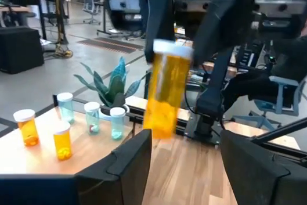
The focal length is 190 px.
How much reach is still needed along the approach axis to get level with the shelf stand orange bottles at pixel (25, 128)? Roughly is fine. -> The shelf stand orange bottles at pixel (25, 128): 7 inches.
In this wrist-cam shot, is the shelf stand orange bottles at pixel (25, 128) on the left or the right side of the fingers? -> Should be left.
